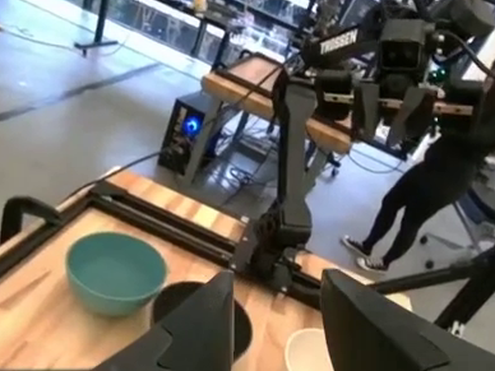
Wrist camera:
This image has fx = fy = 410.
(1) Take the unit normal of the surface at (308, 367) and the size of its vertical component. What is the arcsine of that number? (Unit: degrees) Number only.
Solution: 48
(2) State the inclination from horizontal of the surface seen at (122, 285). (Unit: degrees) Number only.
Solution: 21
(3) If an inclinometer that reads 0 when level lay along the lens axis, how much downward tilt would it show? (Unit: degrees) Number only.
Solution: 26
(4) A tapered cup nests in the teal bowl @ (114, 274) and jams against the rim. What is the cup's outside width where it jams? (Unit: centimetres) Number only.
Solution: 13.7
